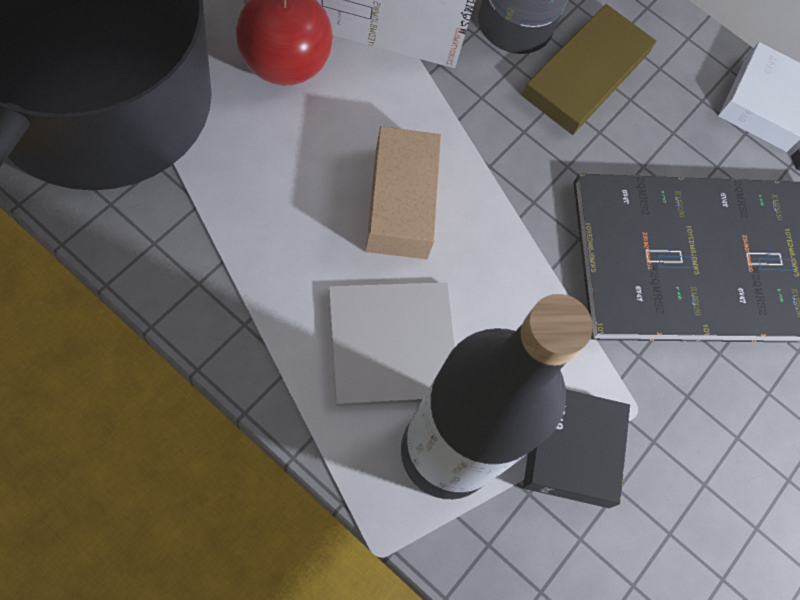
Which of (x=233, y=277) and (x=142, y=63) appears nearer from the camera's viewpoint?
(x=233, y=277)

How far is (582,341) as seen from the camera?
39.5 centimetres

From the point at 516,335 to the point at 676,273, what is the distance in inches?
14.47

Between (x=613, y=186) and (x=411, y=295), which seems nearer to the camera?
(x=411, y=295)

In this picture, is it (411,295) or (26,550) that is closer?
(411,295)

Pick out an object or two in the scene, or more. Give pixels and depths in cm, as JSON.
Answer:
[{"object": "bottle", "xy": [494, 400], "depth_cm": 46.2}, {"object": "tile", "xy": [388, 341], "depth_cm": 69.4}]

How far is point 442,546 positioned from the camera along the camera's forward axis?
65.1 centimetres

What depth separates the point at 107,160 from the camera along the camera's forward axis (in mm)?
678

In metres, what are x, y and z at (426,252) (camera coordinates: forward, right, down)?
(0.720, 0.022, -0.040)

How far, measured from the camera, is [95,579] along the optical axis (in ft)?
4.388

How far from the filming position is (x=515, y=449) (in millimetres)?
488

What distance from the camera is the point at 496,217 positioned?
75.7 cm

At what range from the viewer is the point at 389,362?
687mm

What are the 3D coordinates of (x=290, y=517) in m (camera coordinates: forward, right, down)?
(1.407, -0.180, 0.358)

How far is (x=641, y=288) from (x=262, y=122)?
36.2cm

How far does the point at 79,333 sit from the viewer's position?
4.838ft

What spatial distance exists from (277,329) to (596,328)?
26.6 cm

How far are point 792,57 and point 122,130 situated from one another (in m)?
0.874
